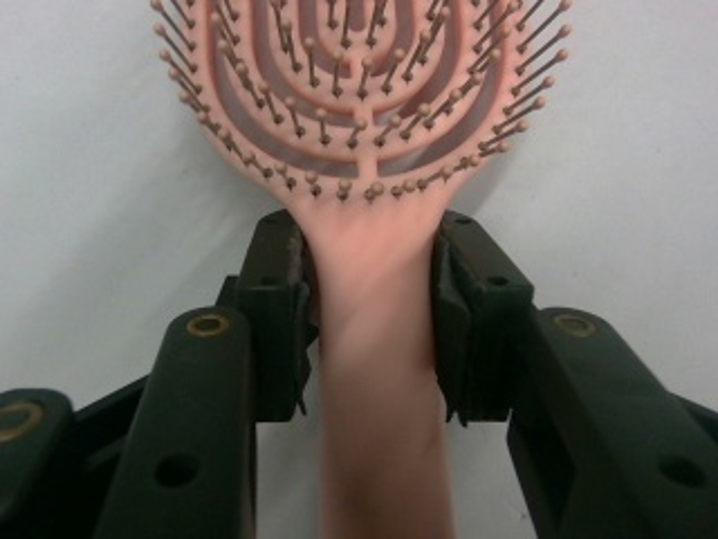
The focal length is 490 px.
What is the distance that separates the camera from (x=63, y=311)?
0.107 metres

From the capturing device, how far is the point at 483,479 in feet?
0.367

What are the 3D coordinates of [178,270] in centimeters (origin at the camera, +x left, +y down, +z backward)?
(4.1, 0.0, -10.8)

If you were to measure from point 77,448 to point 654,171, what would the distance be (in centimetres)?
12.3

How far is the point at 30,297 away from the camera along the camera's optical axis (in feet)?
0.349

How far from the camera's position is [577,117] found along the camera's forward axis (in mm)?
112

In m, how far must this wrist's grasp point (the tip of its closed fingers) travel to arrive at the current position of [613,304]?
0.054

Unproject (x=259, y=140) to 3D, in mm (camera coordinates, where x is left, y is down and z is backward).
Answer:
(18, -23, -88)

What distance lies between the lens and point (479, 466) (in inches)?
4.40

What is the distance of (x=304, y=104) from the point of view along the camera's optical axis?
8.7cm

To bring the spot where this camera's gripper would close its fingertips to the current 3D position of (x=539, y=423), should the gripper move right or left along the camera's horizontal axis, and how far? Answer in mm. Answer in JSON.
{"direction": "right", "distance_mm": 23}

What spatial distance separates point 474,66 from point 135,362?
0.093 m

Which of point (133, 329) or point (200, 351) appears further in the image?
point (133, 329)

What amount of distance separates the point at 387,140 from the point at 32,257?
0.084m

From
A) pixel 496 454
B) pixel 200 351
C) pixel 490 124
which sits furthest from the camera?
pixel 496 454

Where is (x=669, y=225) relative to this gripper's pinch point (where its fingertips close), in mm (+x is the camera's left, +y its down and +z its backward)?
(-66, -12, -1)

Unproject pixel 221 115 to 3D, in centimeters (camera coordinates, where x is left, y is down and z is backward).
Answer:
(2.5, -2.7, -8.5)

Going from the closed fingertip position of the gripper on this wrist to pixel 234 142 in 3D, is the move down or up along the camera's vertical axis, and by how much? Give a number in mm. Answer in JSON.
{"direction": "up", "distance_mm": 24}

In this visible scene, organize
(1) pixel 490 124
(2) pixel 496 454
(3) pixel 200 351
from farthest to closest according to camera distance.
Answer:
(2) pixel 496 454
(1) pixel 490 124
(3) pixel 200 351

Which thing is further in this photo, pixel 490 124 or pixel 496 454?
pixel 496 454

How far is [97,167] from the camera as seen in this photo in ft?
0.350

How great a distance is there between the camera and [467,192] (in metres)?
0.111

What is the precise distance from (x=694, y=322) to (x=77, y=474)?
12.5 centimetres

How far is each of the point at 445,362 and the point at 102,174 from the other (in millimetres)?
85

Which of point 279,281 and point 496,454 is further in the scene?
point 496,454

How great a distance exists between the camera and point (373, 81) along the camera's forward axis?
87 mm

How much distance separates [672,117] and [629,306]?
0.043m
